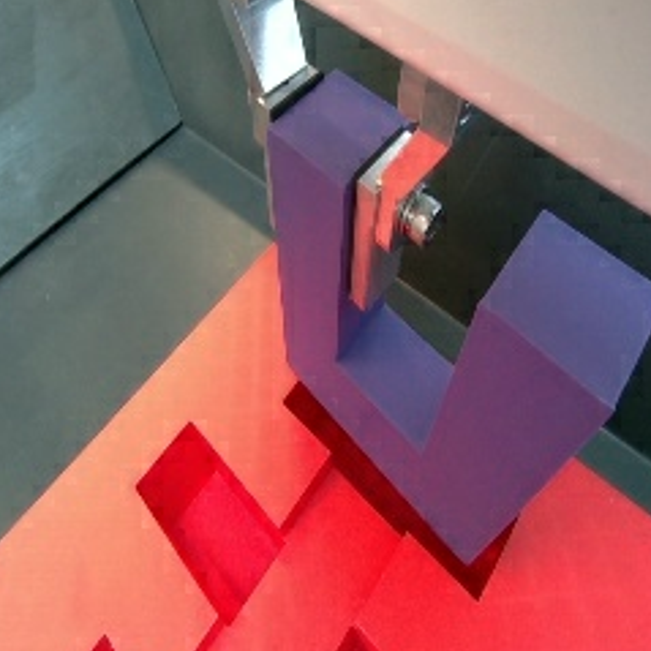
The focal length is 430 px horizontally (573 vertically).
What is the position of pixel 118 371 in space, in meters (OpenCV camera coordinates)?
(-0.144, 0.024, 0.288)

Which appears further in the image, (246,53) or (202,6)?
(202,6)

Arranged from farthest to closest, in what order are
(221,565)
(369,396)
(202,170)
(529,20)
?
(202,170), (221,565), (369,396), (529,20)

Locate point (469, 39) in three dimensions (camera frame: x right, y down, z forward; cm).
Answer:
(2.3, -3.5, 7.0)

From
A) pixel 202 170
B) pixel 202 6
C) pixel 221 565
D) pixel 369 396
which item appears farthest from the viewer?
pixel 202 170

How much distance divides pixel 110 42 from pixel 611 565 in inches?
18.64

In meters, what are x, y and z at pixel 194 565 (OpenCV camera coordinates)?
(-0.067, 0.093, 0.214)

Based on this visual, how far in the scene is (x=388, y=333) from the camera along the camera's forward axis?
177 millimetres

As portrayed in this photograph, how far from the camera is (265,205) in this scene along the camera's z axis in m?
0.355

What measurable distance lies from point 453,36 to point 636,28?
1.00 inches

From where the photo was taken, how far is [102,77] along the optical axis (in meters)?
0.389

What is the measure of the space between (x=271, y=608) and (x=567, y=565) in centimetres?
11.6

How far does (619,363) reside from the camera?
0.091 metres

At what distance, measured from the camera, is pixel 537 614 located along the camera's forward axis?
0.513 feet

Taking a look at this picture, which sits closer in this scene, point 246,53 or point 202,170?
point 246,53

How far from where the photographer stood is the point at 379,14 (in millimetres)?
79

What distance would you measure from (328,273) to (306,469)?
78mm

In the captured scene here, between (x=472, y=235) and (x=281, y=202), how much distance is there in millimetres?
158

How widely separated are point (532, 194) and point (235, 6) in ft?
0.589

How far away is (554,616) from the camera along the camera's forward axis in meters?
0.156

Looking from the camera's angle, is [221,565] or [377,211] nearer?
[377,211]

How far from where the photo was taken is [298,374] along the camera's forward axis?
0.199 meters

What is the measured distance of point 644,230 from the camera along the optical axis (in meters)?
0.203
